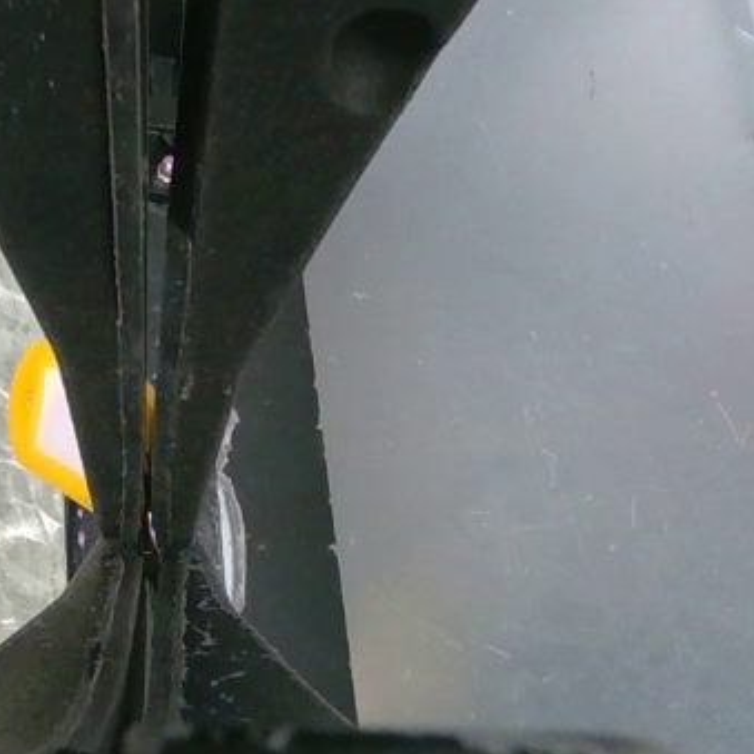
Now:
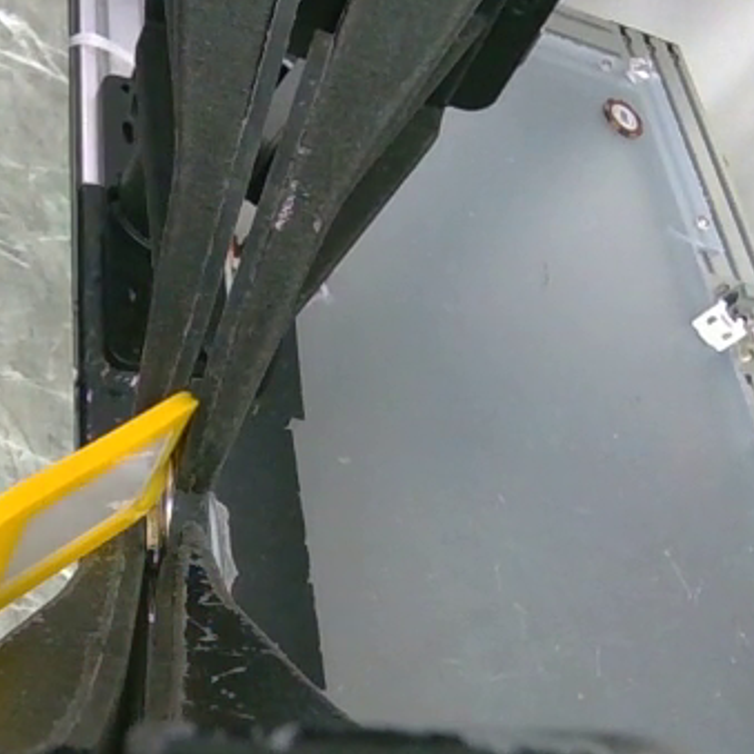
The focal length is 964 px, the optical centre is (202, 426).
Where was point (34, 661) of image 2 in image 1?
on the gripper
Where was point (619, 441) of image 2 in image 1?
[668, 271]
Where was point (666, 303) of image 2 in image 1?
[728, 115]
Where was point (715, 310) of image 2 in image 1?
out of view
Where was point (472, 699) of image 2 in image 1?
[495, 552]
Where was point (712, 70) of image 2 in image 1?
out of view
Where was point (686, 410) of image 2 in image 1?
[744, 236]
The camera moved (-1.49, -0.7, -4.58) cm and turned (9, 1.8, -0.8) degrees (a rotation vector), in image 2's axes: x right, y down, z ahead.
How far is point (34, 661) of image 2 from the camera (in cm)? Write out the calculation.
In image 1: it moves with the camera, so can't triangulate
Estimated depth: about 9.0 cm
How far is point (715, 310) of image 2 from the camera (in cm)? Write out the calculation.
In image 1: out of view, so can't triangulate
Estimated depth: about 70.8 cm
